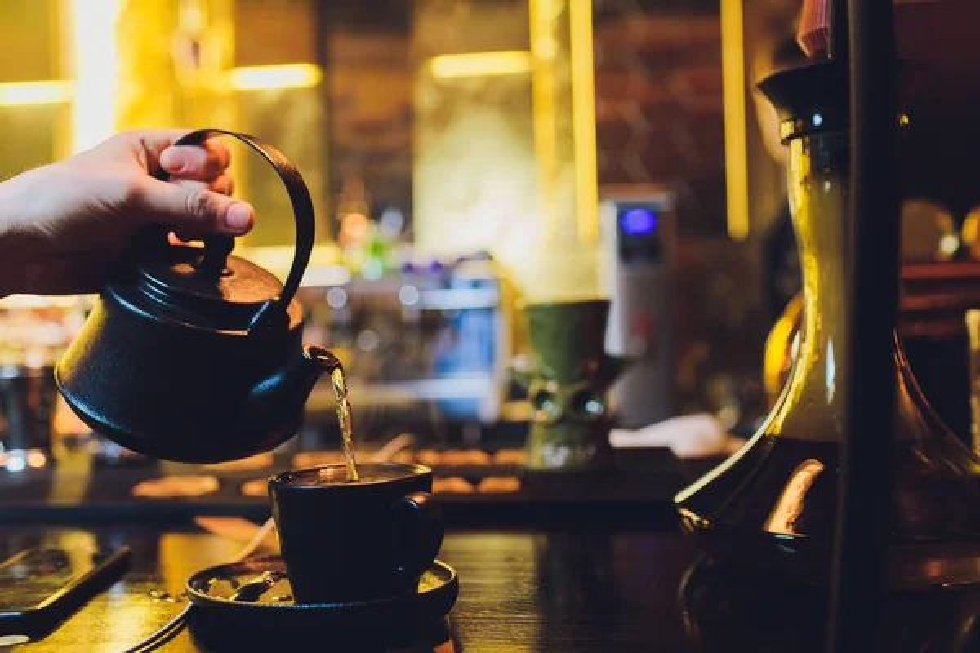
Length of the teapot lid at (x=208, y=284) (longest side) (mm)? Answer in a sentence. I make the teapot lid at (x=208, y=284) about 82 millimeters.
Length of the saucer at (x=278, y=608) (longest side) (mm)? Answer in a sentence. I make the saucer at (x=278, y=608) about 132 millimeters.
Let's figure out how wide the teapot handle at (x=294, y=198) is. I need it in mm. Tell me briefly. Maybe 92 millimeters.
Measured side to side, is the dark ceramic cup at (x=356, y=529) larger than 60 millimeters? Yes
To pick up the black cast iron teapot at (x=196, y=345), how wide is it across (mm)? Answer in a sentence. My estimate is 166 millimeters.
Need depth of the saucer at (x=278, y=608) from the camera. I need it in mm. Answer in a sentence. Its depth is about 679 millimeters.
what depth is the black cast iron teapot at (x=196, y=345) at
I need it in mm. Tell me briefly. Maybe 731 millimeters.
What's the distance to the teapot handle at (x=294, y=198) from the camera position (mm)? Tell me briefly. 738 millimeters or so.
